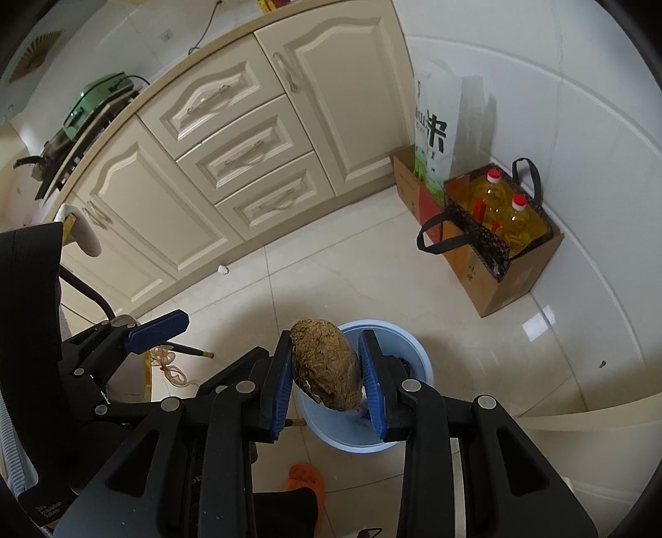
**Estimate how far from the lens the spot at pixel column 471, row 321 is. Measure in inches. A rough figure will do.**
Roughly 24 inches

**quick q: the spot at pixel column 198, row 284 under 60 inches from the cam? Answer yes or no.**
Yes

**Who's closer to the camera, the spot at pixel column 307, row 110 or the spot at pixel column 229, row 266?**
The spot at pixel column 307, row 110

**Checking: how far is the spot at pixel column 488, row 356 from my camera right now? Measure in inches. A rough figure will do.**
Roughly 22 inches

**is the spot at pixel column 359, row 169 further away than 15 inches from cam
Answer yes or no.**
Yes

